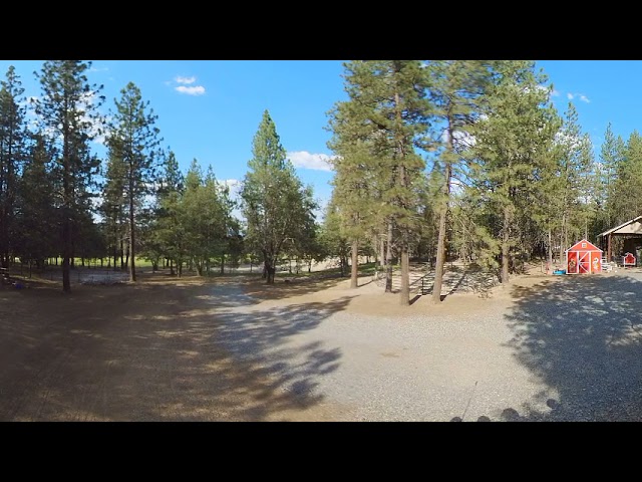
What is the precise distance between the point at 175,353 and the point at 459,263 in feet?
94.1

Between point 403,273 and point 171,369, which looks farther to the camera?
point 403,273

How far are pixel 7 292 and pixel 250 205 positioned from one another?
13.3 m

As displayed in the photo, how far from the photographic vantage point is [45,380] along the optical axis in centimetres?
577

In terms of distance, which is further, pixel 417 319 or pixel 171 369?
pixel 417 319

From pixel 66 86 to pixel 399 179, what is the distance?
15.7 meters

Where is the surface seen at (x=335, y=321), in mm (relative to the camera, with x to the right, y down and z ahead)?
(445, 2473, 11688)

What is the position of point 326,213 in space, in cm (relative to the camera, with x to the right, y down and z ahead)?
(41, -206, 2850)

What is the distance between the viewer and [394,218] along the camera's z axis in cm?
1391

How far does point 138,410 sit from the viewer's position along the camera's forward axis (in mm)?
4770

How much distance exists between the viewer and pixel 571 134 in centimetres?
2212

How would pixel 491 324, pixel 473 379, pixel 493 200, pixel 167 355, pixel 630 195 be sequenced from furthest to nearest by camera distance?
1. pixel 630 195
2. pixel 493 200
3. pixel 491 324
4. pixel 167 355
5. pixel 473 379

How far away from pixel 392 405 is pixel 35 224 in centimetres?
1871

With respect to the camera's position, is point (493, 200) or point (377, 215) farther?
point (493, 200)

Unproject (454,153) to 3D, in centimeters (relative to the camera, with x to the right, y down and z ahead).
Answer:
(443, -290, 1262)

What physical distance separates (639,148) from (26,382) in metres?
40.1

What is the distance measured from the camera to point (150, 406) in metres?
4.91

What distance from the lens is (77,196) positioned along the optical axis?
18.5 metres

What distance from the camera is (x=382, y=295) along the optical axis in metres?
16.5

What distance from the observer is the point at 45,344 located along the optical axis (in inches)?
317

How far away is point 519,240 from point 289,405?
1724 centimetres

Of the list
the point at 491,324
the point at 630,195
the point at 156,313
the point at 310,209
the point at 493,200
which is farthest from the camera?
the point at 630,195

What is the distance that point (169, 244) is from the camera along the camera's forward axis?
95.1 ft
